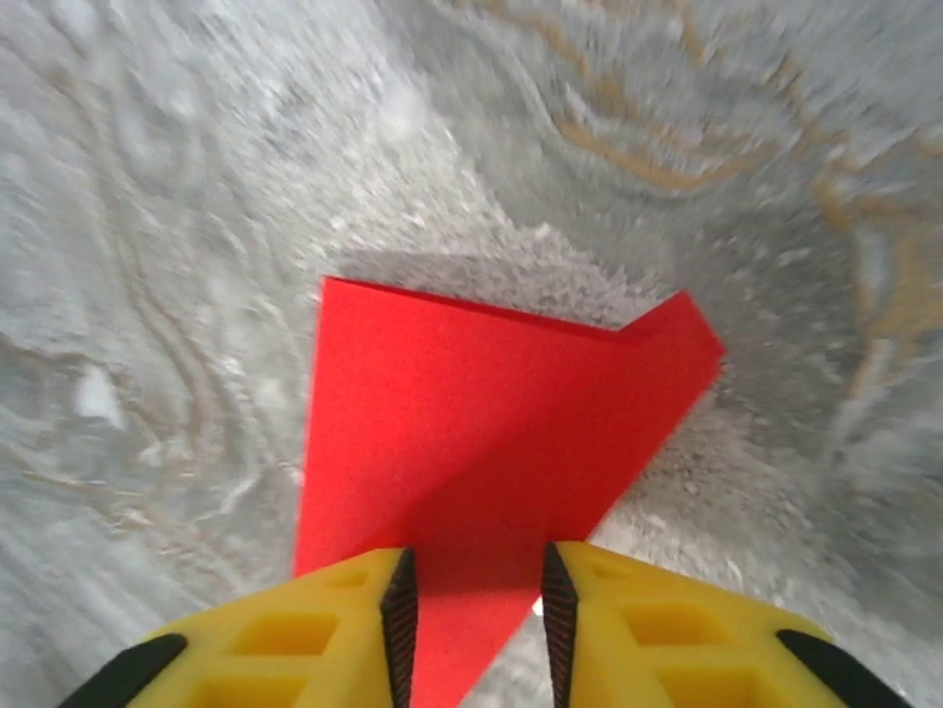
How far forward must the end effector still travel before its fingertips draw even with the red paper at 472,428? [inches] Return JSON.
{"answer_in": 0.9}
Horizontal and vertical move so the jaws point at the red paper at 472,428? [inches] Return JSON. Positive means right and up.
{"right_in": 0.0, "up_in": 0.5}
